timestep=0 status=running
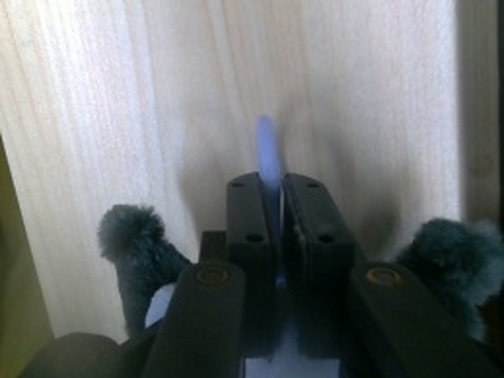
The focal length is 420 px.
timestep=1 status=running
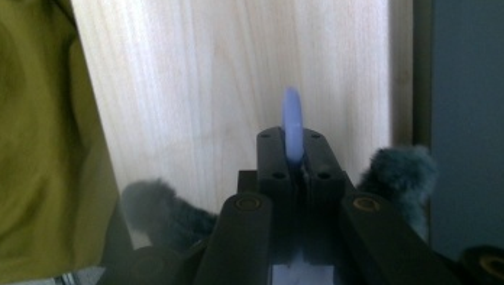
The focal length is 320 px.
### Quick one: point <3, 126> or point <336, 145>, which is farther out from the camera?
Point <3, 126>.

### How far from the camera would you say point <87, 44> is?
0.161 meters.

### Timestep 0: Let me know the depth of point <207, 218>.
0.138 meters.

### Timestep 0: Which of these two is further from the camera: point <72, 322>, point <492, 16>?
Point <72, 322>.

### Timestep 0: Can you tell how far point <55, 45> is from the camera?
0.134 meters.

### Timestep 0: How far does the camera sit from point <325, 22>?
0.116 meters.

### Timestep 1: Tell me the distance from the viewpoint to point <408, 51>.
0.130 meters.

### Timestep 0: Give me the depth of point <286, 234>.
0.092 meters.

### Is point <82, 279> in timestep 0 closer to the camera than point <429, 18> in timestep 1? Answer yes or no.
No.

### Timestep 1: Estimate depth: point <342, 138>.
0.147 meters.

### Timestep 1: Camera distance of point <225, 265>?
0.054 meters.

